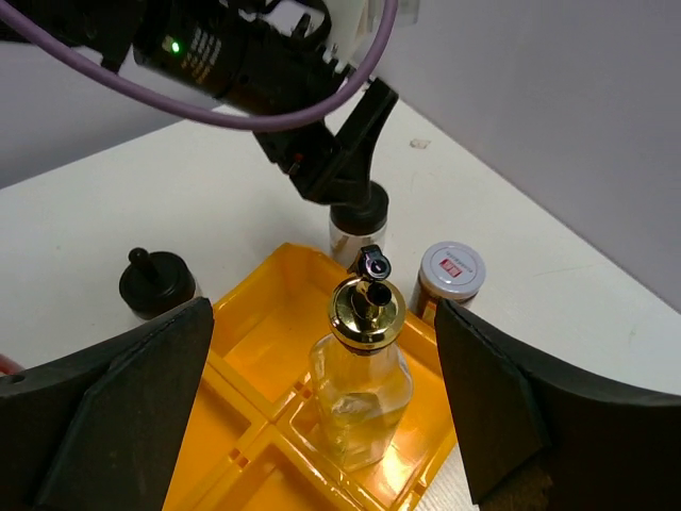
**Question:** please estimate depth for pixel (264, 69)
I need it in mm.
**Answer:** 267

**Question:** Which of pixel (164, 392) and pixel (162, 257) is at the greater distance from the camera?
**Answer:** pixel (162, 257)

**Question:** Please give distance of pixel (264, 69) from pixel (164, 392). I need it in mm.
**Answer:** 223

**Question:** Could you estimate how far pixel (128, 67) is from the camera? I need it in mm.
**Answer:** 615

